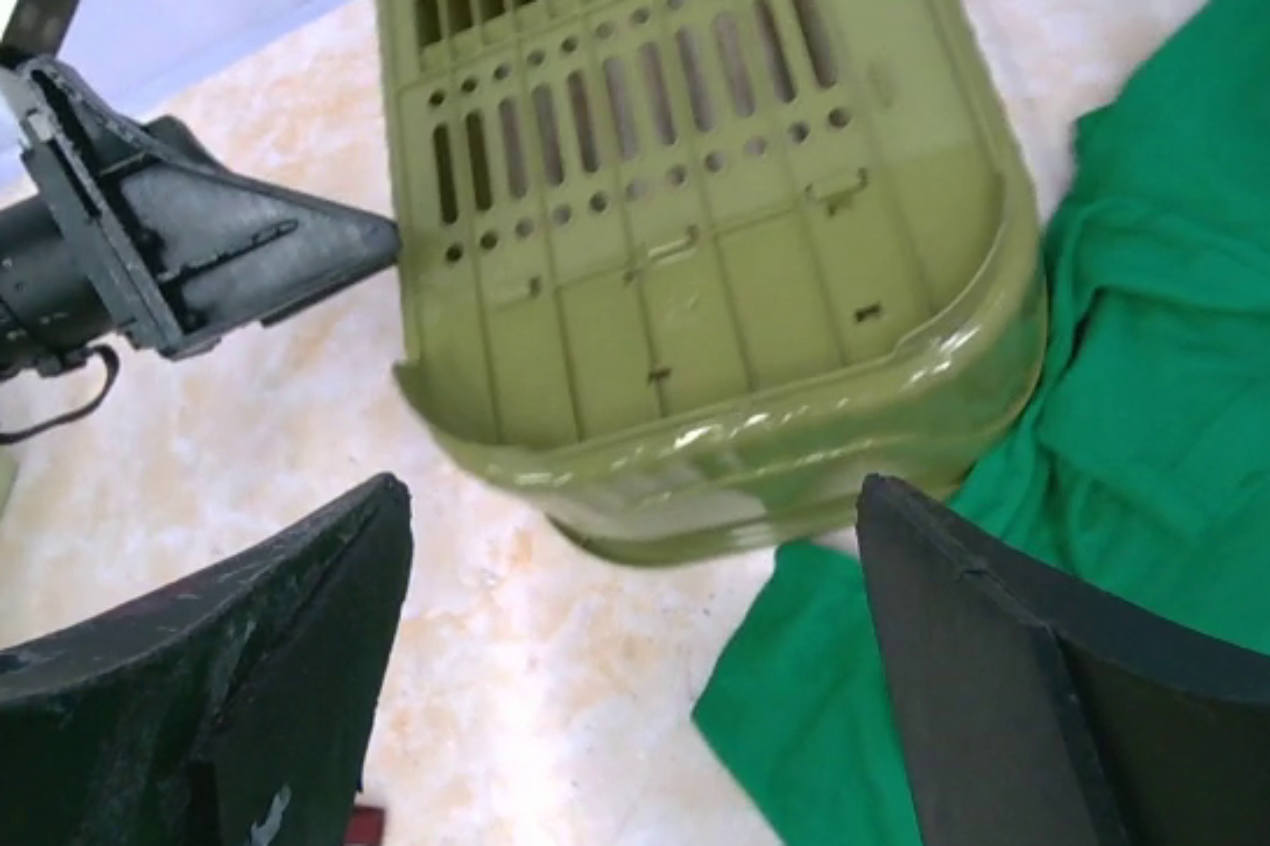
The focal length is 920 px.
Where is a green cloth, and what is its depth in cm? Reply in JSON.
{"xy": [1203, 457], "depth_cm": 37.0}
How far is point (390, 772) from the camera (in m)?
0.474
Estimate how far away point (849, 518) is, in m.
0.413
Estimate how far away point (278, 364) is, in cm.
57.6
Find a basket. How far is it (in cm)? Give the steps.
Location: (716, 201)
Opposite edges: (393, 193), (1014, 143)
Span in pixels = sqrt((1014 - 393)^2 + (193 - 143)^2) = 623 px
Physical span: about 23.5 cm
Depth = focal length * physical span / span in pixels = 920 * 23.5 / 623 = 34.7 cm
